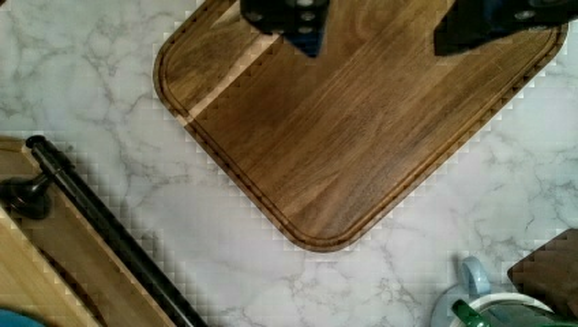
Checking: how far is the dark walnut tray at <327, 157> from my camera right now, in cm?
46.0 centimetres
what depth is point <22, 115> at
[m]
0.509 metres
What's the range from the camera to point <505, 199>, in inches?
17.8 inches
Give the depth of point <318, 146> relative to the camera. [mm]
462 millimetres
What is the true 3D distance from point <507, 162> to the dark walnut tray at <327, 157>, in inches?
7.6 inches
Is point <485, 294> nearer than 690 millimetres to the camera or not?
Yep
